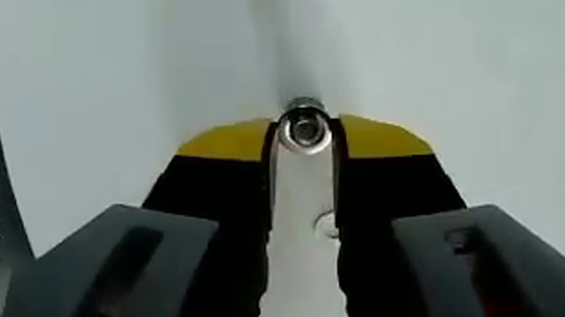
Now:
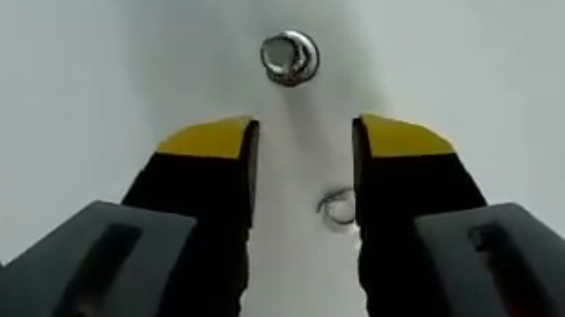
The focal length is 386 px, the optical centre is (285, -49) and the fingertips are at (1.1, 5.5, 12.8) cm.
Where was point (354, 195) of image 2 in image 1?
[335, 201]
